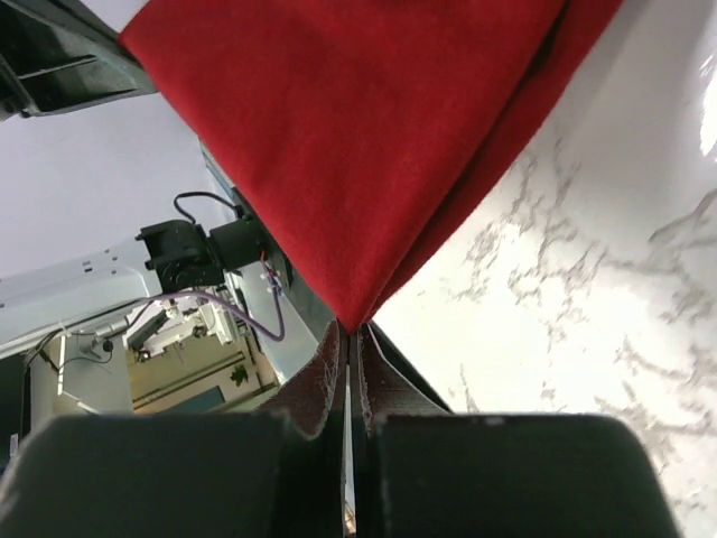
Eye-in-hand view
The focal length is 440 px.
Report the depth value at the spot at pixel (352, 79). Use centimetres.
15.4cm
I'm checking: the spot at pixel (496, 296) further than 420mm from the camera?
nope
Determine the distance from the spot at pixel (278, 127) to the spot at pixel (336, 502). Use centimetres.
13.7cm
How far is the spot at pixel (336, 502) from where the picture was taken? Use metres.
0.062m
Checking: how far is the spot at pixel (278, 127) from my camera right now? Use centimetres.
16.4cm
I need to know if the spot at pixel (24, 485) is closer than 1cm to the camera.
nope
